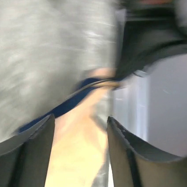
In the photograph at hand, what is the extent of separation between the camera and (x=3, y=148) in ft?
0.252

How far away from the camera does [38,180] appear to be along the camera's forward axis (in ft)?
0.340

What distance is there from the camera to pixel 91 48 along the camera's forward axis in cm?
39.3

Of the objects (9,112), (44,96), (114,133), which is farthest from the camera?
(44,96)

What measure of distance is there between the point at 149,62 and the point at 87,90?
3.61 inches

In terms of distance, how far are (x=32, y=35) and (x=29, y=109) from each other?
15.1cm

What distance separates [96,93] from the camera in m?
0.251

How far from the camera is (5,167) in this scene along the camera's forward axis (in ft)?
0.203

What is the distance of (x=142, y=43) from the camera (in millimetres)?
188

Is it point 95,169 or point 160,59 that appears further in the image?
point 95,169

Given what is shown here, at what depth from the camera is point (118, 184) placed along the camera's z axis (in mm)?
98

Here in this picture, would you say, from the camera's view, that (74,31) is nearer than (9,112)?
No

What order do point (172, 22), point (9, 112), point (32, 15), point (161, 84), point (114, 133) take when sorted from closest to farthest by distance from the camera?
point (114, 133) → point (172, 22) → point (9, 112) → point (32, 15) → point (161, 84)

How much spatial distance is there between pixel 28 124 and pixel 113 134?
23.1 centimetres

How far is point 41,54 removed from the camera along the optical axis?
0.347m

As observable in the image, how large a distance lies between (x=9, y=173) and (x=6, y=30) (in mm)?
337

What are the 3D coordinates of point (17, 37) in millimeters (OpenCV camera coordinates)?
(-149, -111, 337)

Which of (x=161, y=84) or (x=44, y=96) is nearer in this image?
(x=44, y=96)

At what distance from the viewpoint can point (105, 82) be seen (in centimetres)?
24.4

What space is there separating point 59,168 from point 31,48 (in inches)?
9.39

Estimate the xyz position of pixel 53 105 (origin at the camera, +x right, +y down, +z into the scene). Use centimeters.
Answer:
(-7.8, 2.3, 33.2)

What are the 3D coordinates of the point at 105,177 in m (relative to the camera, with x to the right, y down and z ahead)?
(0.023, 0.167, 0.338)

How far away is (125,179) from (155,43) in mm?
141
